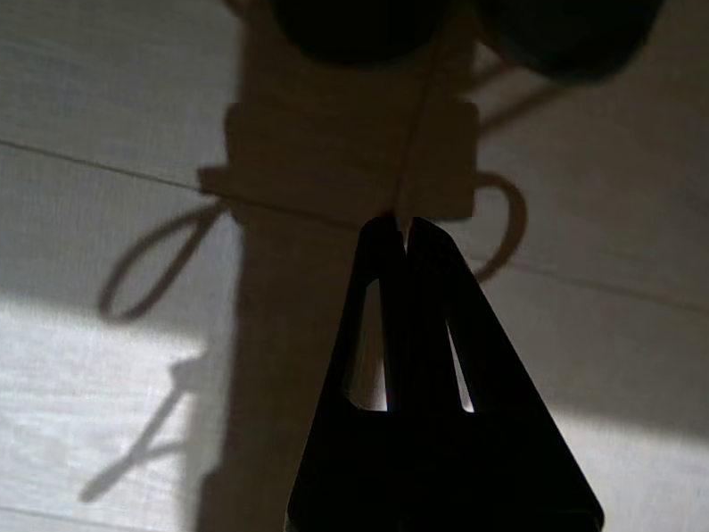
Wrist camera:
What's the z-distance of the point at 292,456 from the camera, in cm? About 31.3 cm from the camera.
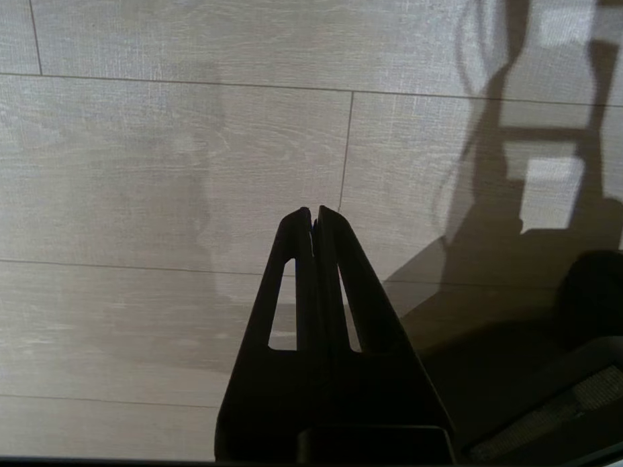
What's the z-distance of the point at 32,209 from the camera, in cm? About 43.2 cm from the camera.
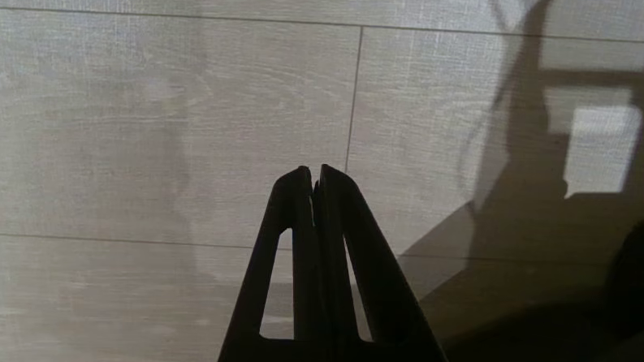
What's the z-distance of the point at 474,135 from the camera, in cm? About 44.6 cm from the camera.
